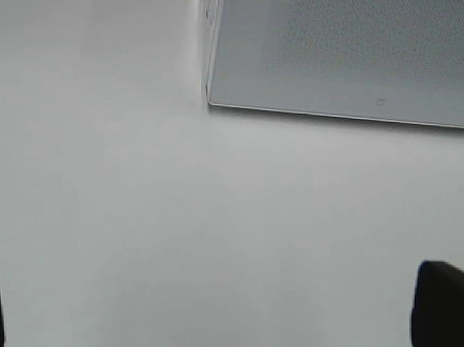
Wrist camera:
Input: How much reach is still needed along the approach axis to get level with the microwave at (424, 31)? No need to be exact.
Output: Around 34 cm forward.
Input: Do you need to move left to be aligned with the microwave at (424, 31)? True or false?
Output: false
